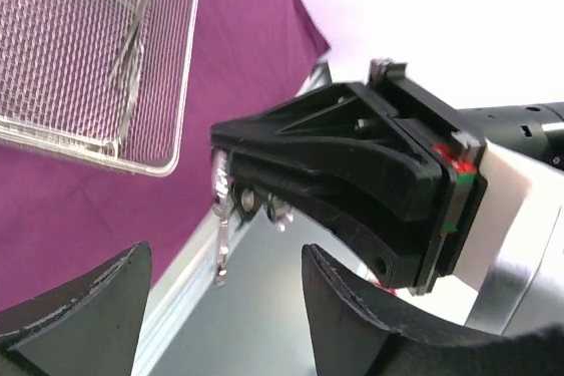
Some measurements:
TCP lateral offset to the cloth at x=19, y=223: 17.6 cm left
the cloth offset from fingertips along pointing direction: 10.5 cm
